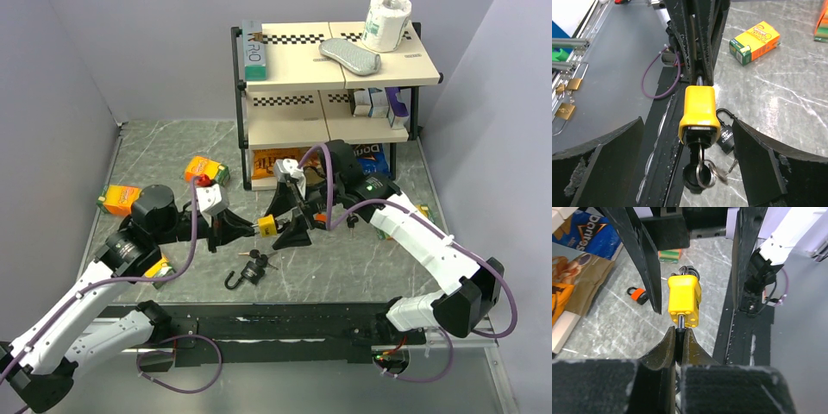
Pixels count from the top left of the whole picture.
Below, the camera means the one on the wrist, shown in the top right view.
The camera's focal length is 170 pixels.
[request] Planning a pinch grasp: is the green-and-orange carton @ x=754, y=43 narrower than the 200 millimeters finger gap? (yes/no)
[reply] yes
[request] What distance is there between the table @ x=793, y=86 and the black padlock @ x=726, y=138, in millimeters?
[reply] 225 millimeters
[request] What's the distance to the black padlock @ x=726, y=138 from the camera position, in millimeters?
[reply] 397 millimeters
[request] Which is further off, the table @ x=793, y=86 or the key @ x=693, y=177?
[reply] the table
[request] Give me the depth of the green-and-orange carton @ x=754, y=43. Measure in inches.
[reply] 18.2 inches
